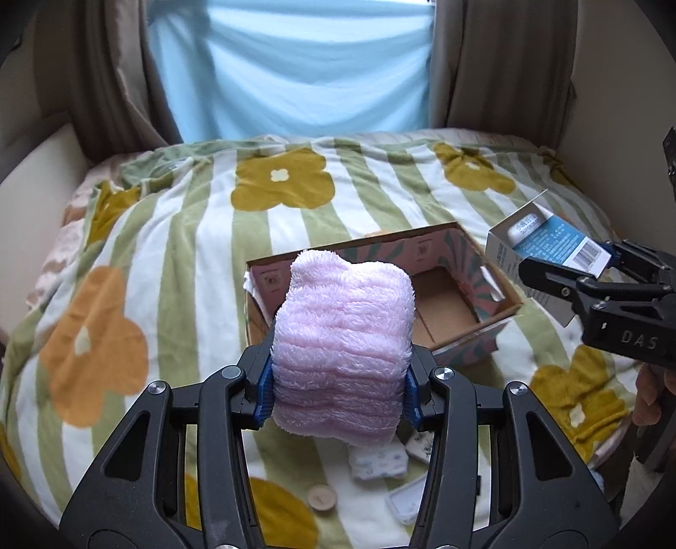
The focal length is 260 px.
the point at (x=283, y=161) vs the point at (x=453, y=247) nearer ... the point at (x=453, y=247)
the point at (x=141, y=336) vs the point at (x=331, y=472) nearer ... the point at (x=331, y=472)
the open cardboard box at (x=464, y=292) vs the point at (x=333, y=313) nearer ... the point at (x=333, y=313)
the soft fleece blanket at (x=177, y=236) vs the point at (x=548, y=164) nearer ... the soft fleece blanket at (x=177, y=236)
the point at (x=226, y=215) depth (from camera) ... 19.4 inches
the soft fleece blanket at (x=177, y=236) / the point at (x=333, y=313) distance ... 17.3 inches
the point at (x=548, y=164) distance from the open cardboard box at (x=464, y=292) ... 34.1 inches
